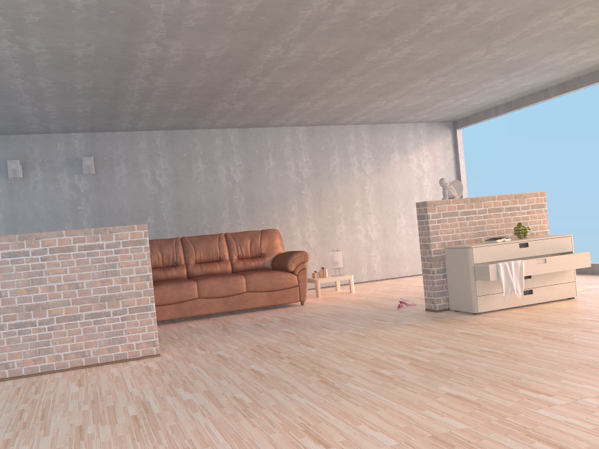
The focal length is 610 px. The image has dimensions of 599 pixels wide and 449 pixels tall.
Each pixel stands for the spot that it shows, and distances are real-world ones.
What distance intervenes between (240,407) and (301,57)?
352cm

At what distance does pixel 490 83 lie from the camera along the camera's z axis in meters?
7.48

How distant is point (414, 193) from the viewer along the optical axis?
9.88 m

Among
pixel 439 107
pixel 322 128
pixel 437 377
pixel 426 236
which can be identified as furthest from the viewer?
pixel 322 128

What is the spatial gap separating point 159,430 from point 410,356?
175cm

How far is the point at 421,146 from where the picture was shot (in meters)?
9.96

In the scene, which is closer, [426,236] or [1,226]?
[426,236]

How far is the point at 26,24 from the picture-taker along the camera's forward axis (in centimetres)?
426

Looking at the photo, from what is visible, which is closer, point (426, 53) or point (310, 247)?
point (426, 53)

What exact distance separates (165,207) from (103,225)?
0.85 meters

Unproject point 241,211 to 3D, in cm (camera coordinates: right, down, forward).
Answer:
(-83, -19, 890)

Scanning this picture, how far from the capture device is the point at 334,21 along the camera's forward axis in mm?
4753

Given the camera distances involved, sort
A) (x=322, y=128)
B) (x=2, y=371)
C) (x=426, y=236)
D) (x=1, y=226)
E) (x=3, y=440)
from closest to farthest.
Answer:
1. (x=3, y=440)
2. (x=2, y=371)
3. (x=426, y=236)
4. (x=1, y=226)
5. (x=322, y=128)

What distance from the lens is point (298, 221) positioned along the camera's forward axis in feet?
30.1

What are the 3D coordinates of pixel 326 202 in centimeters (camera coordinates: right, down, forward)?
(42, -34, 935)

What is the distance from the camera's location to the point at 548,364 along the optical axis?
11.1 ft

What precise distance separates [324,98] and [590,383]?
5.19 m

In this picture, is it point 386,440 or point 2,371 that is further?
point 2,371

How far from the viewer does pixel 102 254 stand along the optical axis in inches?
188

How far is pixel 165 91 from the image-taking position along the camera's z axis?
21.1 ft

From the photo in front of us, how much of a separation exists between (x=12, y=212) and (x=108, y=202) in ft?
3.87

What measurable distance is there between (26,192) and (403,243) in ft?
18.1

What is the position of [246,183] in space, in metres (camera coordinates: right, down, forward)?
(-0.77, -0.60, 8.95)
